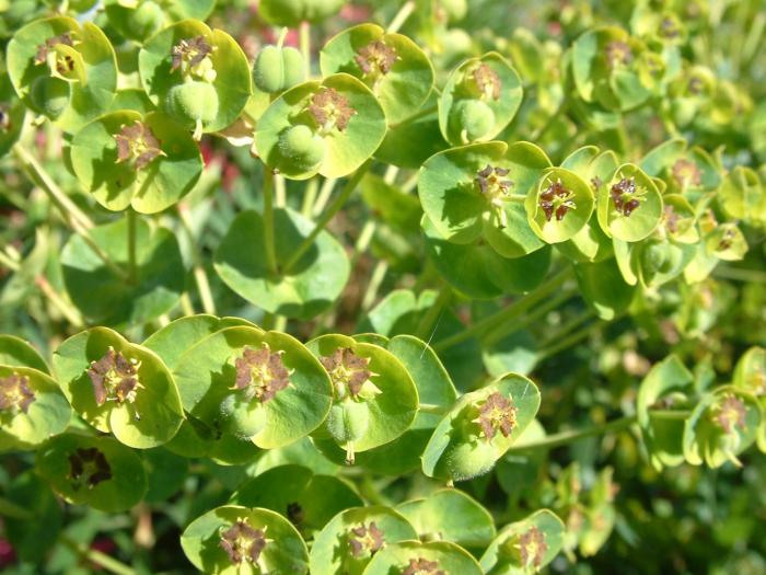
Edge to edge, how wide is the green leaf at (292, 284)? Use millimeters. About 19 millimeters.
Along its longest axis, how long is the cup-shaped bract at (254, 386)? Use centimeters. About 1.9 centimeters.
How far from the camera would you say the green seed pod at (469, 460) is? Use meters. About 0.168 meters.
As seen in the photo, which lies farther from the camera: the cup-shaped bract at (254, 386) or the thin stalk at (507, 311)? The thin stalk.
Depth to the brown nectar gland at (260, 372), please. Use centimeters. About 16.4 centimeters.
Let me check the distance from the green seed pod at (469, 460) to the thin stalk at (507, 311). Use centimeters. About 3.7 centimeters.
